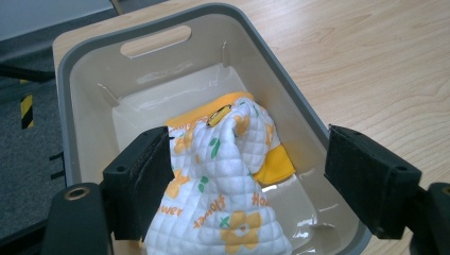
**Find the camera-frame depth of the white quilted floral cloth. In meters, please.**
about 0.154 m

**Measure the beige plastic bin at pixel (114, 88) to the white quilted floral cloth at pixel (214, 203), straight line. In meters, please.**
about 0.208 m

